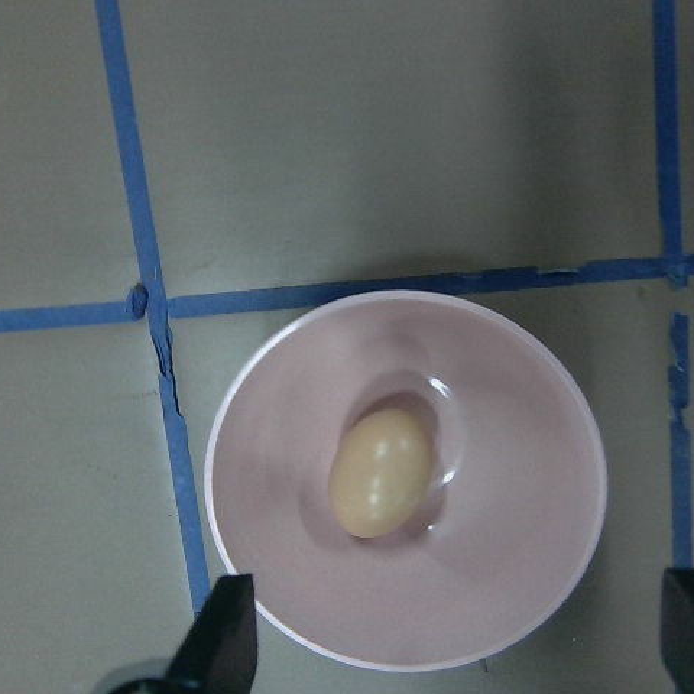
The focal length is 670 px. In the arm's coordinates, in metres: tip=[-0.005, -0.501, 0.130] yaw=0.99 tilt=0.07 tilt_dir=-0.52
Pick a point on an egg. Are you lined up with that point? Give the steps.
Egg: at (383, 463)
Where the gripper would land: (430, 438)
Gap right in the image ≈ -0.019 m
Gap up in the image ≈ -0.005 m
Image right, in the arm's axes = (cos(yaw), sin(yaw)) = (cos(0.99), sin(0.99)) = (0.549, 0.836)
Image up, in the arm's axes = (-sin(yaw), cos(yaw)) = (-0.836, 0.549)
Move = gap right × image right + gap up × image up = -0.019 × (0.549, 0.836) + (-0.005) × (-0.836, 0.549) = (-0.006, -0.019) m
Goal = tip + move = (-0.005, -0.501) + (-0.006, -0.019) = (-0.011, -0.520) m
Length of the move = √((-0.006)² + (-0.019)²) = 0.01992 m
Lined up (within 0.02 m)? 0.01992 < 0.02, so yes
